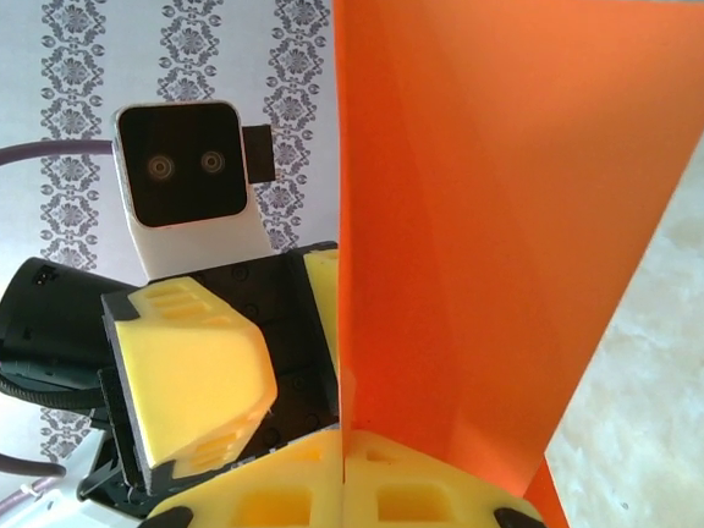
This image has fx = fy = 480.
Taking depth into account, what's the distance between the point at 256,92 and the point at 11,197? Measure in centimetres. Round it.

approximately 33 centimetres

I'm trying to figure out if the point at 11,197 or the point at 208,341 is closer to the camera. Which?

the point at 208,341

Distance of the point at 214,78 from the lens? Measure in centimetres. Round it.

approximately 60 centimetres

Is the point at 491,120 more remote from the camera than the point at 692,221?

no

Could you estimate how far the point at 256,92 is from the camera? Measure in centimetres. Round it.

approximately 61 centimetres

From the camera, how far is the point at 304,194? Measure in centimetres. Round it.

approximately 65 centimetres

